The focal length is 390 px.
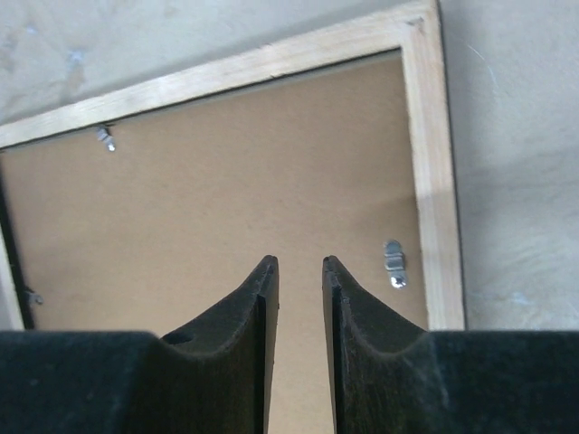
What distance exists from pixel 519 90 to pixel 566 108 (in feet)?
0.06

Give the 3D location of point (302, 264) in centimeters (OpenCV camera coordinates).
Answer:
(0.7, 2.5, 20.7)

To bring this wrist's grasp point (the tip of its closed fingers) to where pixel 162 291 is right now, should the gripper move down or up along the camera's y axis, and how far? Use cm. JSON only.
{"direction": "down", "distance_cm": 3.0}

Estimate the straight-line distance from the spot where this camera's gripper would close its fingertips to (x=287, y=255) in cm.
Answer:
6.0

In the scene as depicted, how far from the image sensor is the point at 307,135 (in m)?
0.19

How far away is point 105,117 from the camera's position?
0.765 ft

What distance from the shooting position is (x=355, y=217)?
0.19 meters

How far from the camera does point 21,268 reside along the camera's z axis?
315 millimetres

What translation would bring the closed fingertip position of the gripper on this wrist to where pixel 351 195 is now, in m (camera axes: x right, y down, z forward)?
(0.026, -0.028, 0.039)

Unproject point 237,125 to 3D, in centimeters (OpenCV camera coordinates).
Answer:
(-2.7, -4.8, 20.8)

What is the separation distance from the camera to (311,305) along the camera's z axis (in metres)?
0.21

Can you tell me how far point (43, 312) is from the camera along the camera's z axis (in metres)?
0.31

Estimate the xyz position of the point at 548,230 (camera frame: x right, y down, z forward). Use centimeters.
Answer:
(10.8, 0.5, 15.8)

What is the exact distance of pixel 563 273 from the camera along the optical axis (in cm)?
15.8

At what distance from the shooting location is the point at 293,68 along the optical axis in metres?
0.18

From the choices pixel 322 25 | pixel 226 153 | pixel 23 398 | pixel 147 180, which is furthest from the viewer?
pixel 147 180

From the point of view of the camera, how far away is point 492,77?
0.521 feet

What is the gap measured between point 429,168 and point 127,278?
0.674 ft

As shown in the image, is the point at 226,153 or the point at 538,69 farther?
the point at 226,153

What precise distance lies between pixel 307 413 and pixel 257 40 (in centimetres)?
20.9

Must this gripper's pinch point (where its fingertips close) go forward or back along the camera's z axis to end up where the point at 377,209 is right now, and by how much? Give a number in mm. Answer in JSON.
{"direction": "forward", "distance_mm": 34}

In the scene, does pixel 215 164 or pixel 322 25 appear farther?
pixel 215 164

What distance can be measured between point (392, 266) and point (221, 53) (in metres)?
0.14

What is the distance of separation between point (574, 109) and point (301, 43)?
114 millimetres

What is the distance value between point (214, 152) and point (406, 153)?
0.336 feet

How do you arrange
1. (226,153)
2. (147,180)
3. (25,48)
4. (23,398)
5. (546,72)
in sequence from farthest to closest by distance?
(25,48) > (147,180) > (226,153) > (546,72) > (23,398)

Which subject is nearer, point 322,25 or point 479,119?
point 479,119
